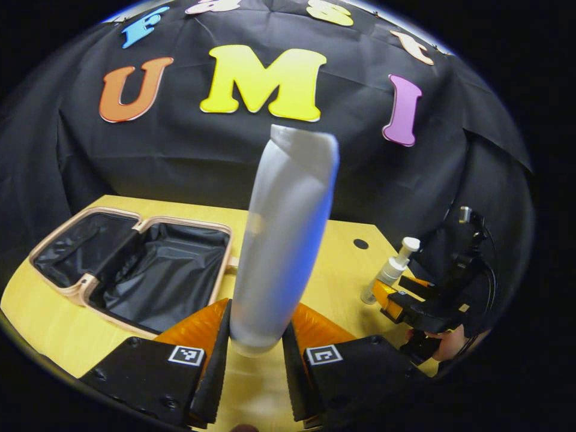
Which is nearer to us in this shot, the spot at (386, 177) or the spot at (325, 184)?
The spot at (325, 184)
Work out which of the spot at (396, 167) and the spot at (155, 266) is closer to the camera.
The spot at (155, 266)
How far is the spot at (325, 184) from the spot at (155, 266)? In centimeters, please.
38.9 centimetres
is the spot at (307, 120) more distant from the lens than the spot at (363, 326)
Yes
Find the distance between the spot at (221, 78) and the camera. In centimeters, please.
37.4 centimetres
